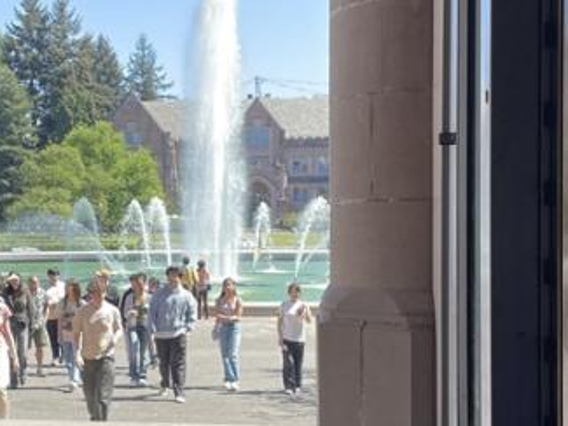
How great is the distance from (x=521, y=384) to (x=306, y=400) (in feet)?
43.9

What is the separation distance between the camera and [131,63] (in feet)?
261

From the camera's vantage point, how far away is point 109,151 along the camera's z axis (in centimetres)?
6359

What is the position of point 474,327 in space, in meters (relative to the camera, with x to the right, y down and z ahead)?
(0.39, 0.24, 2.51)

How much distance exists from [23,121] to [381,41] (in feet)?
209

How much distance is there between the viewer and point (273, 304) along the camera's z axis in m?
26.2

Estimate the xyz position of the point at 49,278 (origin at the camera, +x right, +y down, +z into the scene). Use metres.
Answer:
(-3.57, 1.00, 17.76)

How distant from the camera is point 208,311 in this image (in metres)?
25.1

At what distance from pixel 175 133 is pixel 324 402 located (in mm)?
62547

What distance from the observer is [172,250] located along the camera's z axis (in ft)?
123

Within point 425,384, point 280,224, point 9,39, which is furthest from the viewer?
point 9,39

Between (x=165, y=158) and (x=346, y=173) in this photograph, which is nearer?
(x=346, y=173)

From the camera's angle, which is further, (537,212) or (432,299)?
(432,299)

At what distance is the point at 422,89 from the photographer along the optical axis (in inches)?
252

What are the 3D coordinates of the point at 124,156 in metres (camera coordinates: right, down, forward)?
(-8.65, -3.12, 63.90)

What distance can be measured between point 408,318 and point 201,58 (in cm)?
3617

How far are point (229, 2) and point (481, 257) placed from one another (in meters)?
40.9

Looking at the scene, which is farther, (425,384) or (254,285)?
(254,285)

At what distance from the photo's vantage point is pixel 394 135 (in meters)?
6.44

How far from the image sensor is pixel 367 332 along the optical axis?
6441 millimetres

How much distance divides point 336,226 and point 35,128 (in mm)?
66706

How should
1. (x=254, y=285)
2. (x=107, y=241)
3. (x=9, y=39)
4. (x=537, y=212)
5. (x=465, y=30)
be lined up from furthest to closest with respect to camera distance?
(x=9, y=39)
(x=107, y=241)
(x=254, y=285)
(x=465, y=30)
(x=537, y=212)

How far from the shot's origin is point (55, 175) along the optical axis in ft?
207
